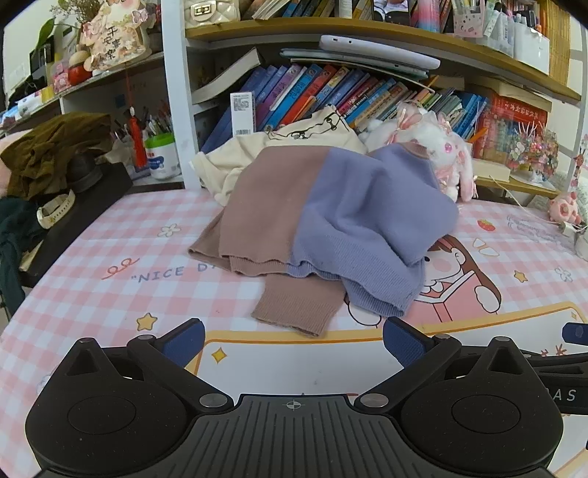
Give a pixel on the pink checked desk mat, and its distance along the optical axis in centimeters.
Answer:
(110,257), 35.3 centimeters

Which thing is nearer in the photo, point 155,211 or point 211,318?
point 211,318

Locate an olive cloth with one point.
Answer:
[55, 147]

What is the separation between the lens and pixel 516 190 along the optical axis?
0.481 m

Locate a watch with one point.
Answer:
[55,210]

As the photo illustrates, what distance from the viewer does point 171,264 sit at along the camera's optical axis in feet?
1.115

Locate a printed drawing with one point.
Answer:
(298,134)

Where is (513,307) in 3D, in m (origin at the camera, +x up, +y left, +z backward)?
(-0.067, -0.270, -0.255)

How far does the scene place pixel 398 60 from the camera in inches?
14.69

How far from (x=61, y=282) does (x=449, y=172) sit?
2.174 feet

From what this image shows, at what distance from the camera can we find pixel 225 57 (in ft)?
1.877

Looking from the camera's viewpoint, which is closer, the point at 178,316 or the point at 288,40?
the point at 178,316

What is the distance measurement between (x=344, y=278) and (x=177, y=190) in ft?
1.399

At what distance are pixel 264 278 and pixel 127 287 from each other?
0.592 ft

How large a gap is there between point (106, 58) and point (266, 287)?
55.7cm

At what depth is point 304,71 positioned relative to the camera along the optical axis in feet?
1.511

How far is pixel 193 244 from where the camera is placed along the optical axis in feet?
1.160

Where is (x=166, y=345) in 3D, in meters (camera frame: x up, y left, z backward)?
(-0.035, 0.049, -0.092)

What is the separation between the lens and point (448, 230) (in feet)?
1.134

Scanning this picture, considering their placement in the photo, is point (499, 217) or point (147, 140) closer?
point (499, 217)

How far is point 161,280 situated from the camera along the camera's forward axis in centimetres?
31.3
